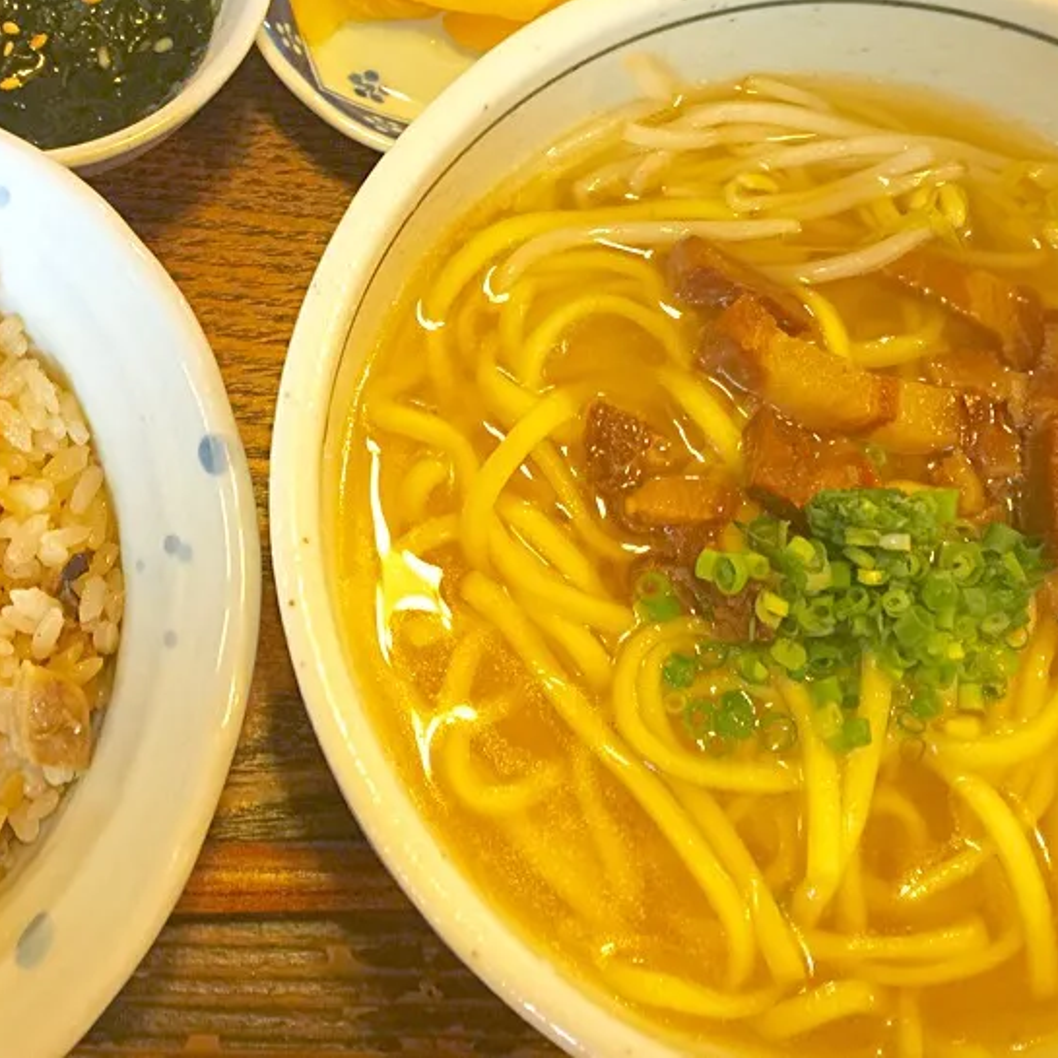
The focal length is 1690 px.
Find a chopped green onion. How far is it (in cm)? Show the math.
Position in the image: (860, 616)
Edge pixels: (666, 662), (1047, 569)
Apparent size = sqrt((1047 - 666)^2 + (662 - 569)^2) = 392 px
Actual size: about 6.0 cm
Distance = focal length * actual size / apparent size = 1690 * 6.0 / 392 = 25.9 cm
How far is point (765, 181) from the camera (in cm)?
30.4
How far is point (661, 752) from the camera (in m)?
0.267
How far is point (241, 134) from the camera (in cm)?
35.7
